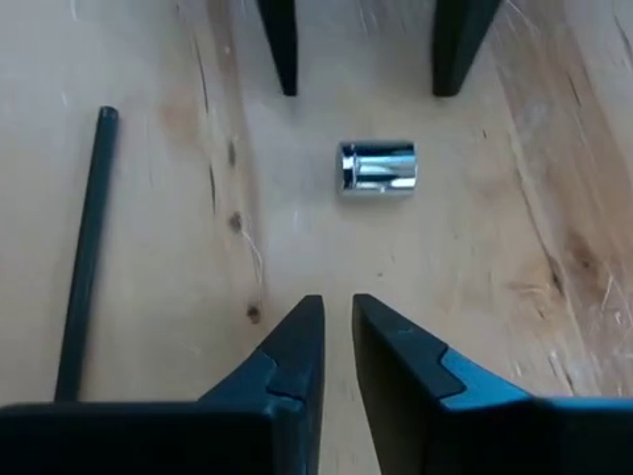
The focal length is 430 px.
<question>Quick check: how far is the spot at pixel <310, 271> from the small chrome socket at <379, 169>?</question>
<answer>35 mm or so.</answer>
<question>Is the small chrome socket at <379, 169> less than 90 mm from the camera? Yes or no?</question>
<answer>no</answer>
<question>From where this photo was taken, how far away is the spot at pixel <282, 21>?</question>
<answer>Looks like 114 mm.</answer>
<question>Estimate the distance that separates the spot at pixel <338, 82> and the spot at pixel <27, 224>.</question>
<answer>approx 104 mm</answer>
